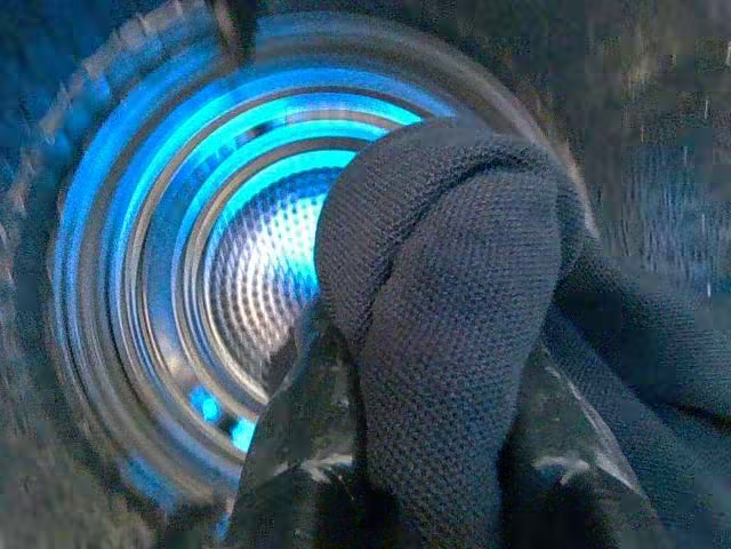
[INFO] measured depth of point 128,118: 47.3 cm.
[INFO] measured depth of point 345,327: 6.6 cm.
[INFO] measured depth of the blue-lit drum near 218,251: 50.7 cm.
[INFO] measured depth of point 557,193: 7.0 cm.
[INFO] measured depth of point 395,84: 52.6 cm.
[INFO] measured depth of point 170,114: 48.9 cm.
